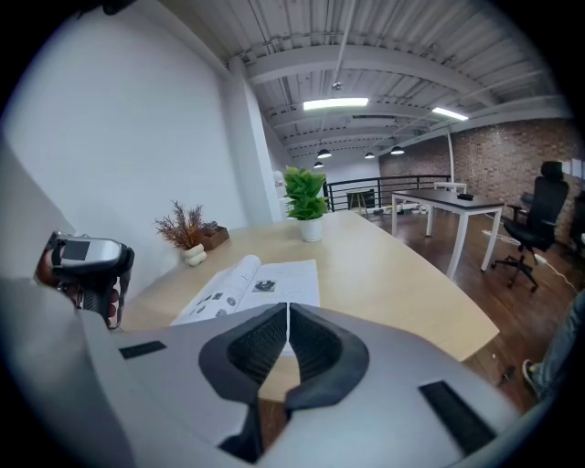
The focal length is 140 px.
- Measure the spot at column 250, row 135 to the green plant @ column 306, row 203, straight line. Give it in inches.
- 54.2in
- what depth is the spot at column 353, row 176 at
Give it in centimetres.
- I'd say 514.1cm.
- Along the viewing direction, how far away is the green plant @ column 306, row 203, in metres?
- The depth is 0.506m.
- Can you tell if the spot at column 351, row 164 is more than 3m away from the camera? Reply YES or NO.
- YES
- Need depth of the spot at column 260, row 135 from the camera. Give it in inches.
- That's 60.6in.
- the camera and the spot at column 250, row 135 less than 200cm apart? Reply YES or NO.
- YES
